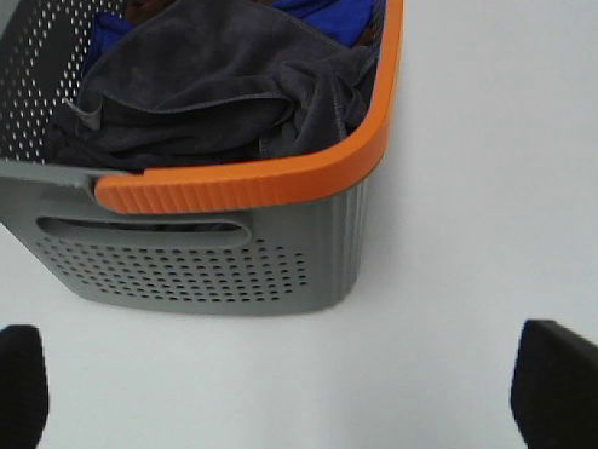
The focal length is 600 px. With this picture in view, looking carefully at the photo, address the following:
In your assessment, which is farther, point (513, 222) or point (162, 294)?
point (513, 222)

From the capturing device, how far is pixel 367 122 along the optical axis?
0.939ft

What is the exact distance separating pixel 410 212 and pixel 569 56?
23.5cm

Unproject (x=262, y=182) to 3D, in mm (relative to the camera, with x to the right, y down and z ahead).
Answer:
(-17, -20, 276)

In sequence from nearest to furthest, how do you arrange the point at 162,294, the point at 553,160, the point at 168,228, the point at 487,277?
the point at 168,228 < the point at 162,294 < the point at 487,277 < the point at 553,160

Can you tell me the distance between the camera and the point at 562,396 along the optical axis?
4.18 inches

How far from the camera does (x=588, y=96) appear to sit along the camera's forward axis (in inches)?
21.35

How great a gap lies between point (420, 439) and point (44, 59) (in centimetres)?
38.6

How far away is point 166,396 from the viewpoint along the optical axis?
0.42 meters

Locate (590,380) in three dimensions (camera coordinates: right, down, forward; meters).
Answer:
(0.046, 0.025, 0.098)

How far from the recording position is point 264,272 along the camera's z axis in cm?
37.3

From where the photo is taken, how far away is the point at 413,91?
561mm

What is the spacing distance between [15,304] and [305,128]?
0.28 meters

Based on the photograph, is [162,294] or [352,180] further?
[162,294]

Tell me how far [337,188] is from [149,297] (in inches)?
7.60

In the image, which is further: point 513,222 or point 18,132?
point 513,222

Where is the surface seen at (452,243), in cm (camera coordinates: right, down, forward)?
(11.9, 1.5, 47.1)

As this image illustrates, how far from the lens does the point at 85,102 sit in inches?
19.03

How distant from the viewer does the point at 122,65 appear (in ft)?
1.68

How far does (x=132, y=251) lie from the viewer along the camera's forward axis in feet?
1.17

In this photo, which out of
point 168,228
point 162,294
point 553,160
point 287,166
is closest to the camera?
point 287,166

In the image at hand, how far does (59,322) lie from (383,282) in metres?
0.25

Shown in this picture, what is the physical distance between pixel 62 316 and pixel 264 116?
219 millimetres
